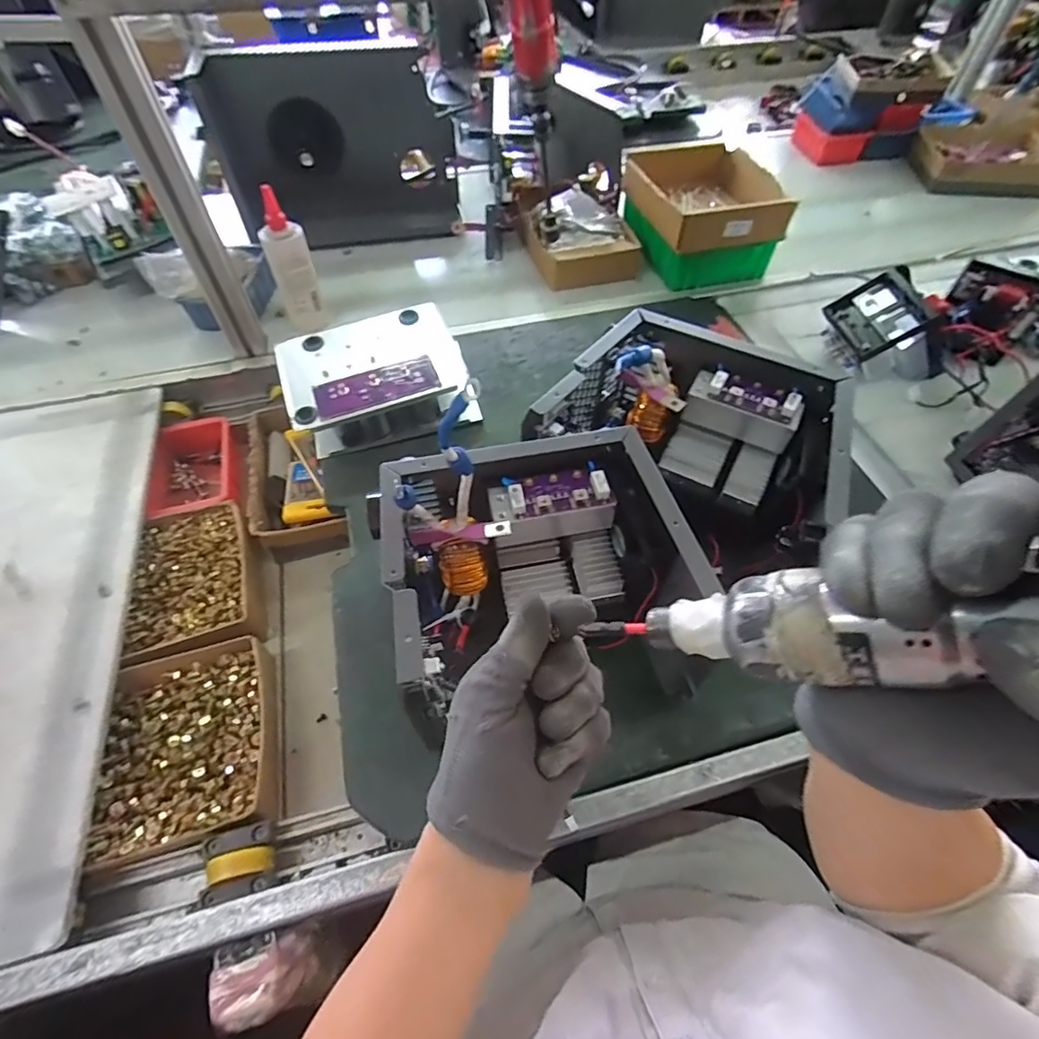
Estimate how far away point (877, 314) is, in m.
0.65
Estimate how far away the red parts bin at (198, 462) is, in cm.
66.9
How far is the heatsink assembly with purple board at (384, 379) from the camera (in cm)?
63.9
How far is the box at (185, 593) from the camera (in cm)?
59.0
